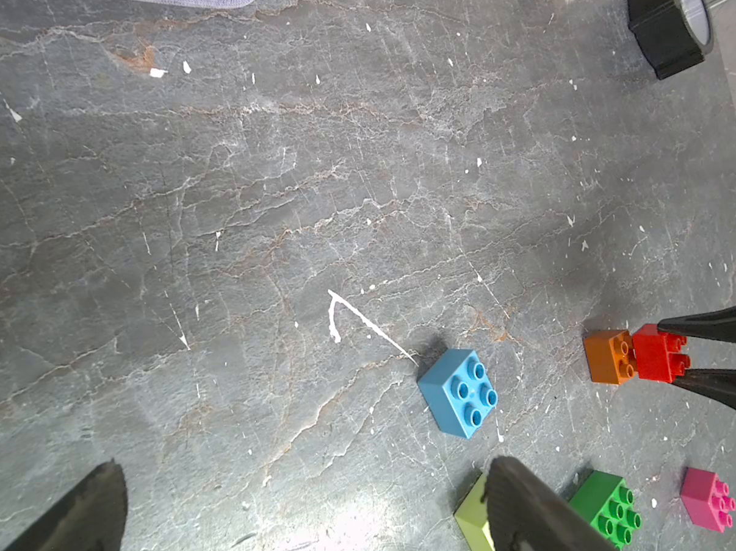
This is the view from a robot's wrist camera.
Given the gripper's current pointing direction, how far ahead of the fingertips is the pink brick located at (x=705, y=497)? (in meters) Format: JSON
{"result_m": 0.159}
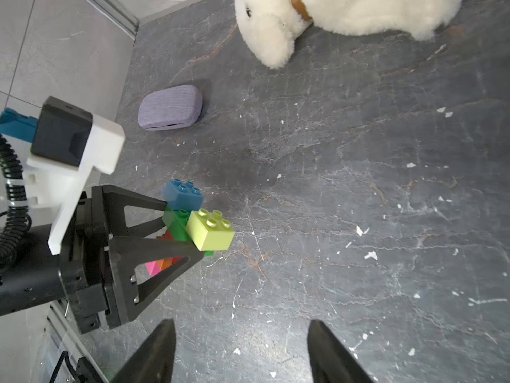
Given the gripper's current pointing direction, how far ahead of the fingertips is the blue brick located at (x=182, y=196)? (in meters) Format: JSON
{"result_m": 0.148}
